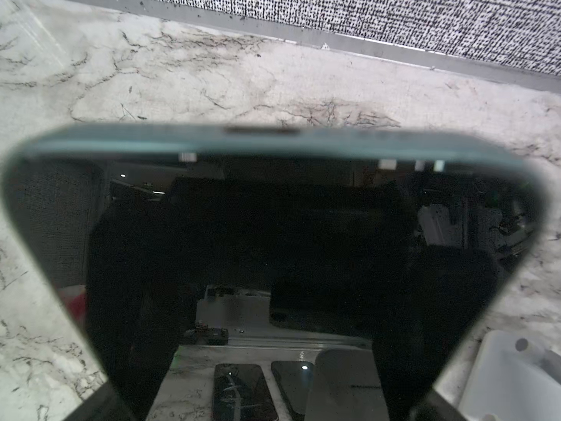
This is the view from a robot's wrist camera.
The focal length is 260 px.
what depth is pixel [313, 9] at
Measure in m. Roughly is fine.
Close to 0.29 m.
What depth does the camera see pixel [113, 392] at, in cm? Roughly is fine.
Its depth is about 7 cm.
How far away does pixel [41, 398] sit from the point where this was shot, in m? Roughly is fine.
It's 0.17 m away.
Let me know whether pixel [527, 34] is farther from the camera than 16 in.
no
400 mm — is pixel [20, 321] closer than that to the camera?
yes
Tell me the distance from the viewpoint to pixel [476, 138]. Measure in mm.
It's roughly 250 mm from the lens.
